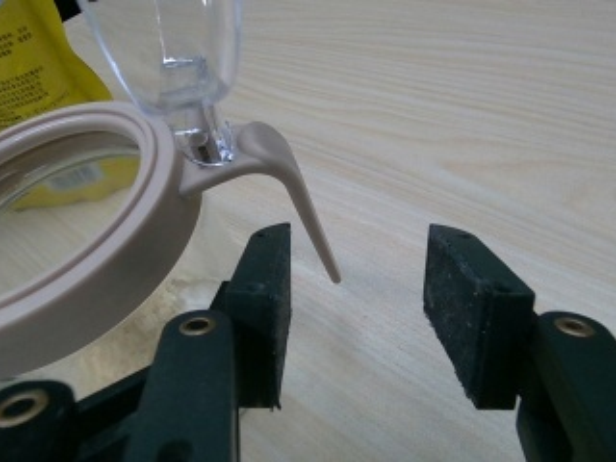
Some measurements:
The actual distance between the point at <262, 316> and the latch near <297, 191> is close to 3.3 cm.
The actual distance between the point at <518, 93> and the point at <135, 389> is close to 25.0 cm.
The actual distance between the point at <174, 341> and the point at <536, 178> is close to 18.7 cm.
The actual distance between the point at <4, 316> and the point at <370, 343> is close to 11.7 cm.
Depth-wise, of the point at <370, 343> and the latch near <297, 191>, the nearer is the latch near <297, 191>.
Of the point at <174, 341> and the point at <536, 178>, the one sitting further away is the point at <536, 178>.
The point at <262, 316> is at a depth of 7.3 cm.
